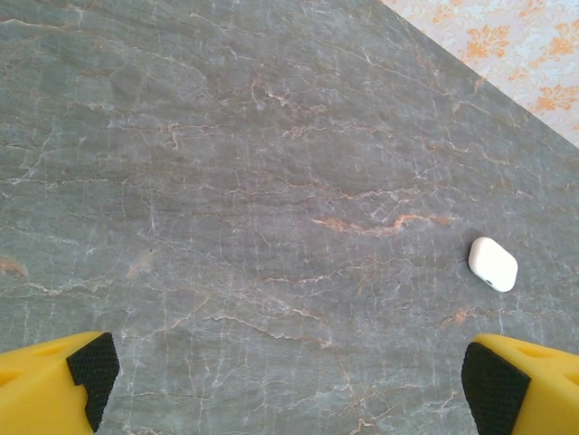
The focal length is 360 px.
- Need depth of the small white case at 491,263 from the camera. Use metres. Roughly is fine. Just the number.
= 0.37
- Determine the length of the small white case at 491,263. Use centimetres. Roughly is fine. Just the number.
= 6
